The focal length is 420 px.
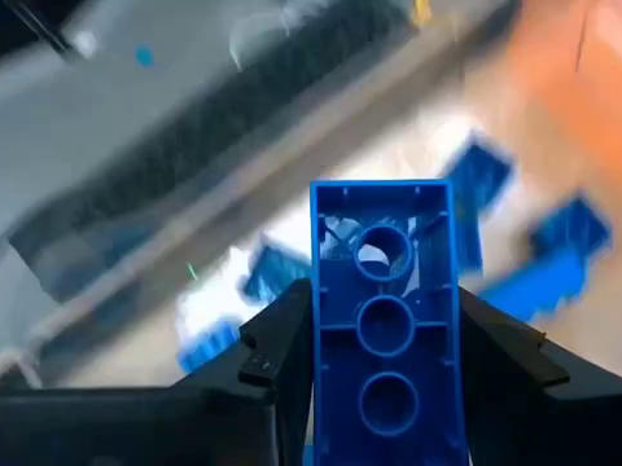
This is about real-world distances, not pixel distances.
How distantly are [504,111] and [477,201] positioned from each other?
0.073 metres

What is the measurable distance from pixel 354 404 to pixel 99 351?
0.191 metres

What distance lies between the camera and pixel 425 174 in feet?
0.809

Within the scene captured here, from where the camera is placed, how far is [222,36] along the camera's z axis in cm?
26.9

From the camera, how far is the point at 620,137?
0.246 meters

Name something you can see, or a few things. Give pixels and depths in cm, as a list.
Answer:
- blue block [382, 338]: 8.9 cm

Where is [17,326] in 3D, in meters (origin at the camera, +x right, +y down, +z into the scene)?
(-0.151, 0.049, 0.228)

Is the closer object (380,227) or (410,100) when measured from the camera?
(380,227)

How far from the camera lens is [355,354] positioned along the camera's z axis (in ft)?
0.298

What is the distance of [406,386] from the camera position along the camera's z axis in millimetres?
83

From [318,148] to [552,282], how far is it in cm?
14.3

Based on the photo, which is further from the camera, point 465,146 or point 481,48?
point 481,48

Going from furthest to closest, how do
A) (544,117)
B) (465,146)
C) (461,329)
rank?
1. (544,117)
2. (465,146)
3. (461,329)

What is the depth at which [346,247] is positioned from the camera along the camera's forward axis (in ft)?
0.327

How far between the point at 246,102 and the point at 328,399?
207mm

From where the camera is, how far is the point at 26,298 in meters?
0.233

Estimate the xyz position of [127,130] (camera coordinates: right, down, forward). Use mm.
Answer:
(-109, -62, 261)

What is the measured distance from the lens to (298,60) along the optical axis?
25.9 centimetres
